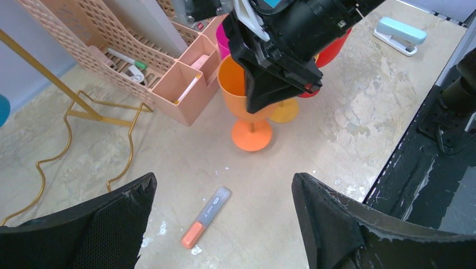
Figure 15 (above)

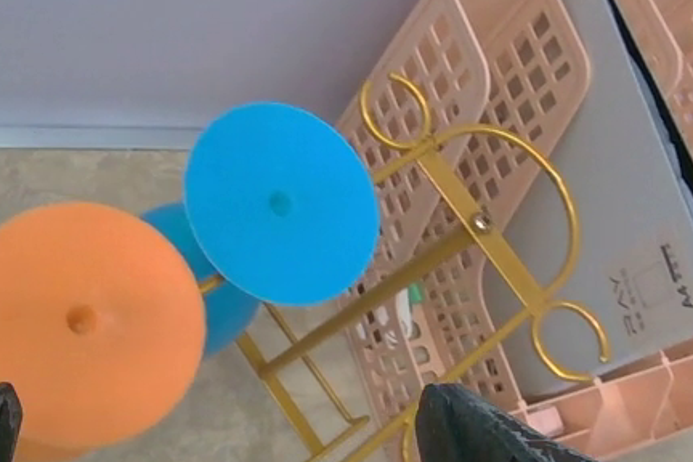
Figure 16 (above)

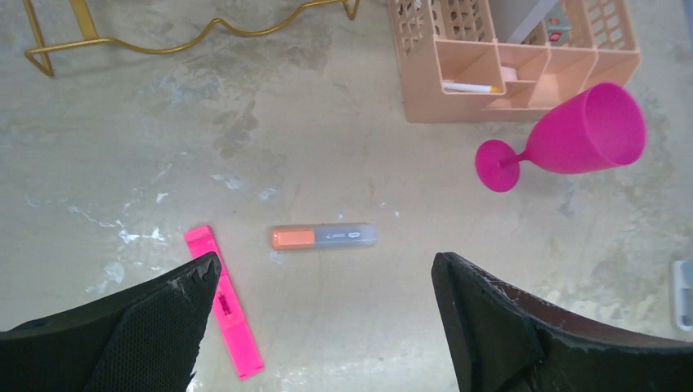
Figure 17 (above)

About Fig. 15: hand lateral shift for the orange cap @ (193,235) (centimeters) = 7.3 to the left
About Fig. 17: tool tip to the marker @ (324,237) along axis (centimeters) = 14.9
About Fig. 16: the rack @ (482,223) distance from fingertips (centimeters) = 16.6
